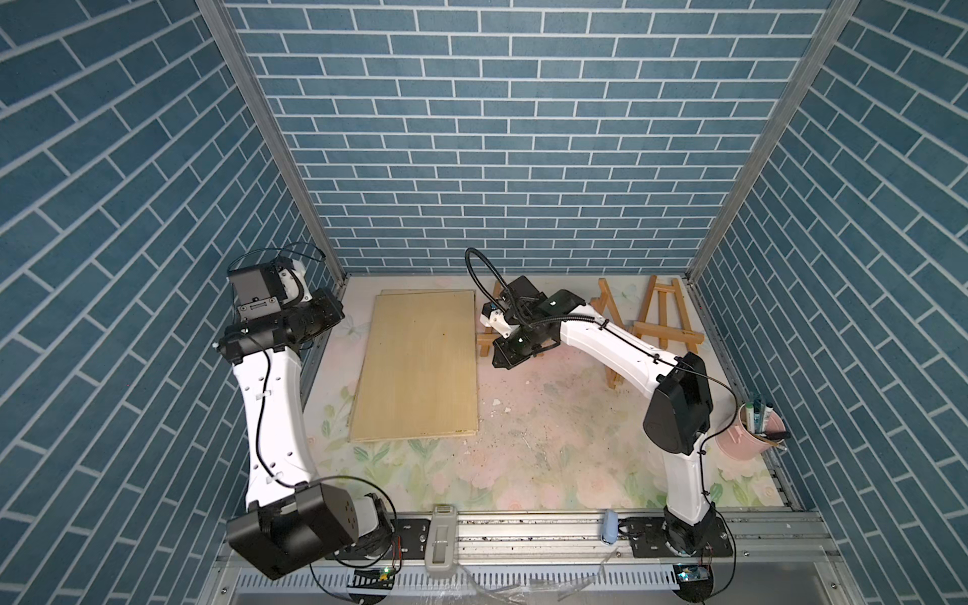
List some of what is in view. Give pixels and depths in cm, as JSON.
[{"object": "grey rail clamp handle", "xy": [442, 527], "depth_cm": 73.9}]
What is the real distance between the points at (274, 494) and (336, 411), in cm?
57.9
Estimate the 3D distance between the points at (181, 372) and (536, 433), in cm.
71.7
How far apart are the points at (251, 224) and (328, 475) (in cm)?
59.1
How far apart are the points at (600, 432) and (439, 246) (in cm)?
72.2
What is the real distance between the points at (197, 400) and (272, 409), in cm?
39.5
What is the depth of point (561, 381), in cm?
99.1
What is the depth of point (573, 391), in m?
0.96
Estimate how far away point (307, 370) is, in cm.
106.3
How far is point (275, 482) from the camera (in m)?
0.39
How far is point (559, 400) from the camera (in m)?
0.96
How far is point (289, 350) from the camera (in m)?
0.48
